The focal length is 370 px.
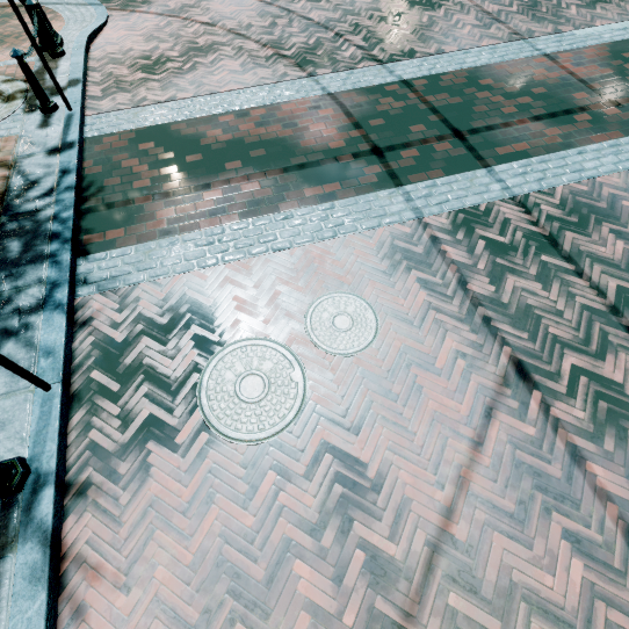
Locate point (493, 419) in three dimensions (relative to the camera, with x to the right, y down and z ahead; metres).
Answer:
(1.57, 0.92, 3.44)

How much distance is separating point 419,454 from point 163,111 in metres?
6.22

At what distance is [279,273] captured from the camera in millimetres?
4216

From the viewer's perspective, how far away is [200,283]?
13.5ft

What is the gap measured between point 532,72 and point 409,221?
14.5ft

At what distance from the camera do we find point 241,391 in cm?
349

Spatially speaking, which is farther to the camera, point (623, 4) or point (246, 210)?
point (623, 4)

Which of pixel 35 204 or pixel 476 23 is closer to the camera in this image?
pixel 35 204

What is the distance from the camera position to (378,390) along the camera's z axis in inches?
140

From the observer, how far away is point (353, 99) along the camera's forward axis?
607 centimetres

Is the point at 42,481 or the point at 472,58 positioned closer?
the point at 42,481

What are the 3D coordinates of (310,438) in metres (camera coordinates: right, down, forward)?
(-0.05, 1.08, 3.30)

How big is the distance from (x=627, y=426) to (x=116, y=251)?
17.9 ft

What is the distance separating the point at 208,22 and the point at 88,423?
845 centimetres

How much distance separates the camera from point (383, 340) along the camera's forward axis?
12.5 ft

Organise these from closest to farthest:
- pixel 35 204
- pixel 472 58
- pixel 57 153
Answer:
pixel 35 204 < pixel 57 153 < pixel 472 58

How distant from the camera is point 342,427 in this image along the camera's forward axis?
3.36m

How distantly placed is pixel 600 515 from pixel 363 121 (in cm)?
550

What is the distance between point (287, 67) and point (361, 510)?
707cm

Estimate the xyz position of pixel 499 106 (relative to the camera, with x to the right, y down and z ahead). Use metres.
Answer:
(2.93, -3.34, 5.99)

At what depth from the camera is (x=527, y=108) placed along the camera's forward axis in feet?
19.5

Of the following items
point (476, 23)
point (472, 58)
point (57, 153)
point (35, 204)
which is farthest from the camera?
point (476, 23)

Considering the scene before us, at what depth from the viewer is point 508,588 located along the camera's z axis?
2827 millimetres
